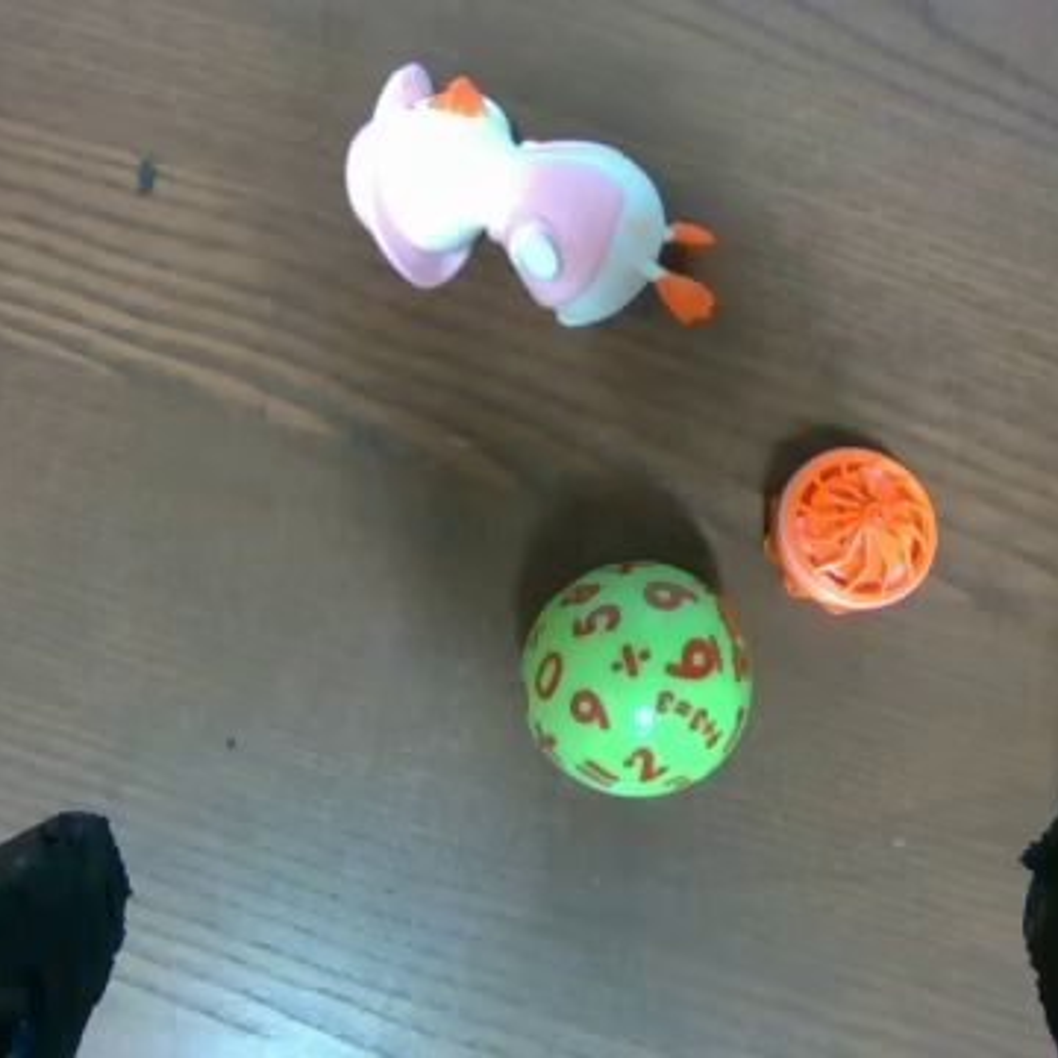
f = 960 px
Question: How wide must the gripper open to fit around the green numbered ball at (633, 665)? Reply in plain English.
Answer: Measured across, the green numbered ball at (633, 665) comes to 2.4 inches.

